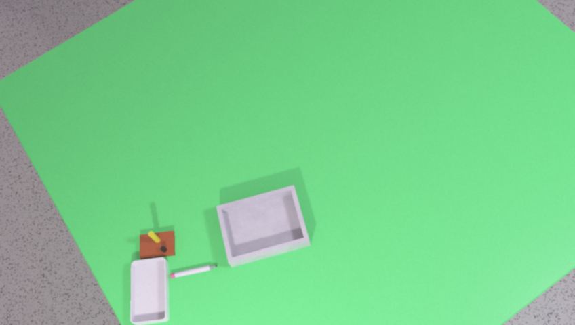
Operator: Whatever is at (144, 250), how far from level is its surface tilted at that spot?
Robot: 0 deg
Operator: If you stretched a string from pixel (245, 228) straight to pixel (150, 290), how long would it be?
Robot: 21.3 centimetres
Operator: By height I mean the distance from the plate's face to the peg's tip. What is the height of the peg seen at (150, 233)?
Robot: 4.2 centimetres
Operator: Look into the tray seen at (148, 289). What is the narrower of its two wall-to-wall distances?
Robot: 6.3 centimetres
